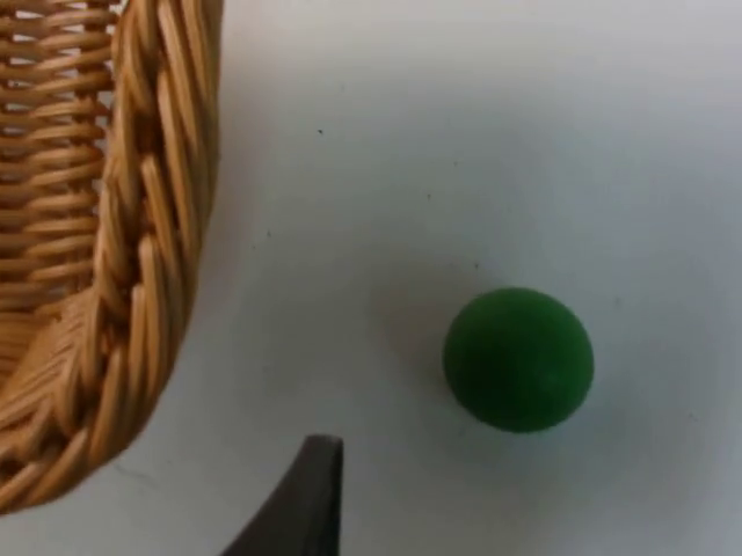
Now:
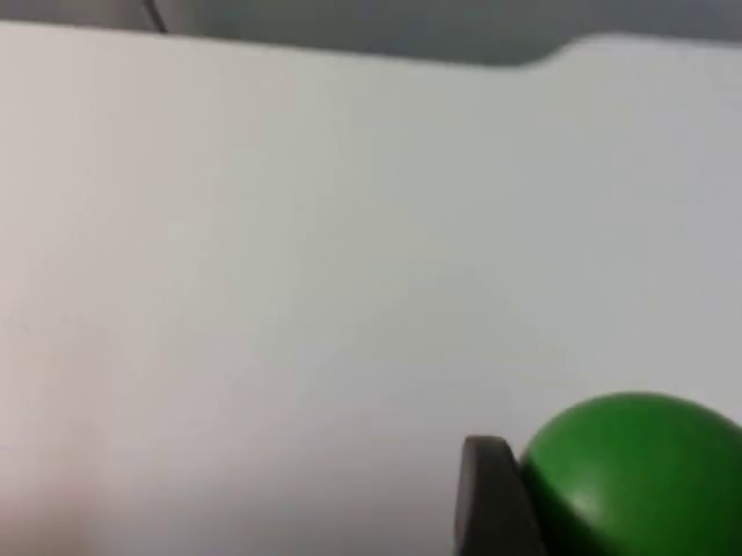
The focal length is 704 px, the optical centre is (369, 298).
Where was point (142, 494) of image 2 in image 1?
[330, 17]
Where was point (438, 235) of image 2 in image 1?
out of view
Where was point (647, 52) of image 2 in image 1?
out of view
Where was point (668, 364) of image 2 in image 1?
out of view
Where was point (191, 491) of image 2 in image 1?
[385, 21]
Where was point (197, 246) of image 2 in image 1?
out of view
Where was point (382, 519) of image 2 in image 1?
[595, 72]
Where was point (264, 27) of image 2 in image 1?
out of view
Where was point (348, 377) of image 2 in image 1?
out of view
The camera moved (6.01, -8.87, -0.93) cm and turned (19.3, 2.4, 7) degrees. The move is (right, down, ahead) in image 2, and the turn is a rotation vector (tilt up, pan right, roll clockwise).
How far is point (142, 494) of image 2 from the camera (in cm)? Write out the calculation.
Same point in image 1: (330, 17)
Lens distortion: small
With the camera's turn undone = (330, 17) rotated by (-19.3, -2.4, -7) degrees = (286, 275)
Parallax in y = 275 − 494 = -219 px
Pixels from centre = 275 − 298 = -23 px
Depth = (focal length × move down − pixels from centre × move ahead) / parallax = (704 × (-8.87) − (-23) × (-0.93)) / (-219) = (-6244.48 − 21.39) / (-219) = -6265.87 / (-219) = 28.6 cm
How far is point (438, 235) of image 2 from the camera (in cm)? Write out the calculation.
Same point in image 1: out of view, so can't triangulate
Depth ≈ 33.4 cm
